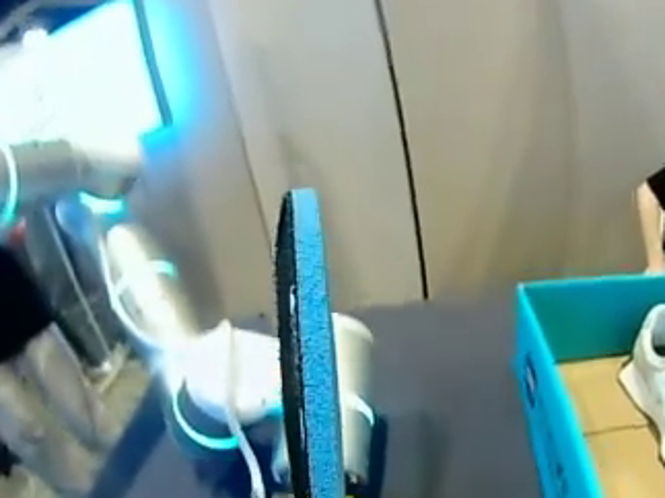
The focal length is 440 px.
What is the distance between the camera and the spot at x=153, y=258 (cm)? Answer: 55.0 centimeters.
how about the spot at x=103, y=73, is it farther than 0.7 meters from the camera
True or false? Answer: True.
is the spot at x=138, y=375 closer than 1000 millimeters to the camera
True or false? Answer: False.
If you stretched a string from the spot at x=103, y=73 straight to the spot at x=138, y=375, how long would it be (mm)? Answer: 1613 millimeters.
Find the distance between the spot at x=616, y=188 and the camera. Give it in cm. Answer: 146.6 centimeters.
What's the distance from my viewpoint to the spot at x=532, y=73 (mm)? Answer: 1395 millimeters.
